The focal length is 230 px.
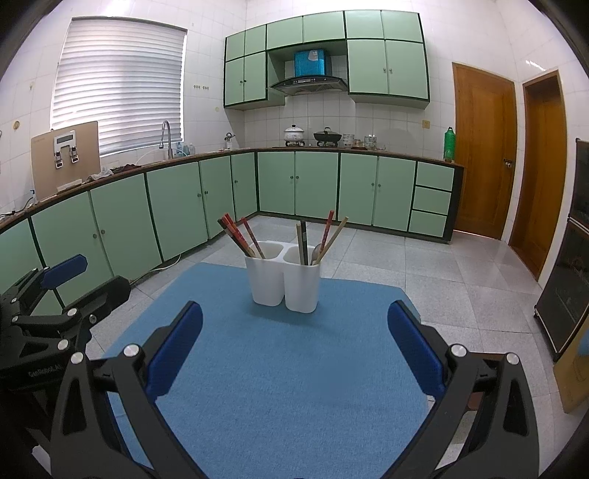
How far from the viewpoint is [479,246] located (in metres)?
1.827

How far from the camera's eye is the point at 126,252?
1.198 meters

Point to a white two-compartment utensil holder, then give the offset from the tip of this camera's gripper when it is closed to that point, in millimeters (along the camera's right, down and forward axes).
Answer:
(282, 282), offset (-27, 46, 318)

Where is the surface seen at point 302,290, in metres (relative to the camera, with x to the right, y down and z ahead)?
(0.014, 0.095, 0.426)

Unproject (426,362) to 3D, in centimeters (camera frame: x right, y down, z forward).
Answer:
(5.4, 5.0, 7.1)

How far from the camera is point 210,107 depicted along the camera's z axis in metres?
2.191

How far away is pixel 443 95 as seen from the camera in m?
1.694

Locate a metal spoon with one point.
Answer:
(316, 252)

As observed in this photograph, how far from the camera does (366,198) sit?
206.4 centimetres

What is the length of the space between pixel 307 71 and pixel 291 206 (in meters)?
1.563

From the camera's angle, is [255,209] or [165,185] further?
[255,209]

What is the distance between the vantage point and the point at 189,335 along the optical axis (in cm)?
9.4

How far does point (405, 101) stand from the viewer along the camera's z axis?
5.729ft

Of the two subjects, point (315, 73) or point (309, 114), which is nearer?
point (315, 73)

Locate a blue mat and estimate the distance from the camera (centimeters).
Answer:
[287, 368], 32.7 centimeters

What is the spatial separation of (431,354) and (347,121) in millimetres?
2702

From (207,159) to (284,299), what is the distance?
162.3cm

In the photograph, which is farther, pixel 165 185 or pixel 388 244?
pixel 388 244

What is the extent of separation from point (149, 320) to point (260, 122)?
2.921m

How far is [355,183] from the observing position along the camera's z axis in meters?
2.052
